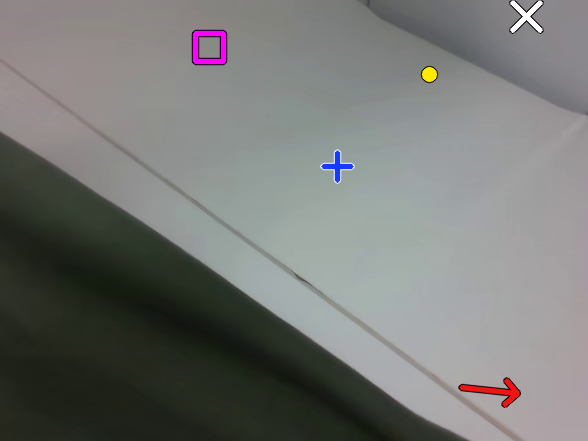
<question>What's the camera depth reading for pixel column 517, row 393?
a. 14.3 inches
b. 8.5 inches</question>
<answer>a.</answer>
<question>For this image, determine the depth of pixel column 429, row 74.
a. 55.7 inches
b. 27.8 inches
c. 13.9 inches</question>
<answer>b.</answer>
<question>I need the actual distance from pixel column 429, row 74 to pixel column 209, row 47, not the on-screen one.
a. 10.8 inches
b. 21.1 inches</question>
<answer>a.</answer>
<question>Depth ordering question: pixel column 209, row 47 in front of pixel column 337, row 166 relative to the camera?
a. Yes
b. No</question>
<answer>b.</answer>
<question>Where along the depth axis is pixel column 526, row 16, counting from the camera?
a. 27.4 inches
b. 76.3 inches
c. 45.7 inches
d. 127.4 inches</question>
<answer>a.</answer>
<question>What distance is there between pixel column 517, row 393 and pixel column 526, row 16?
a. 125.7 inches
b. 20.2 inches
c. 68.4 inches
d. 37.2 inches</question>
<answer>b.</answer>
